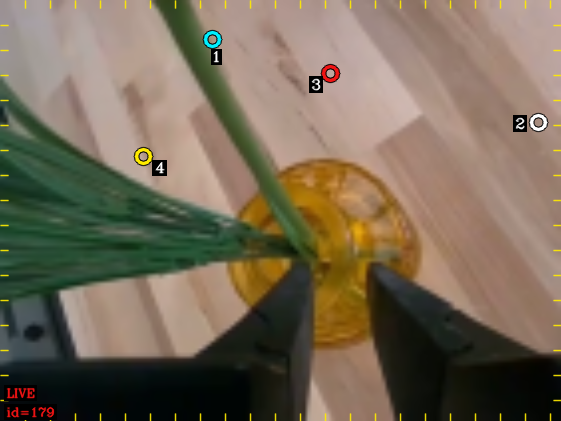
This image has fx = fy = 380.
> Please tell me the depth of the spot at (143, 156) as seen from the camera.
304 mm
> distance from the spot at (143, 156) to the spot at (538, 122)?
266 mm
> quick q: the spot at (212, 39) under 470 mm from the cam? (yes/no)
yes
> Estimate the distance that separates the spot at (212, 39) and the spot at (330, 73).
103 mm
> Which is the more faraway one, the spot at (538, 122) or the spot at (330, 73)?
the spot at (330, 73)
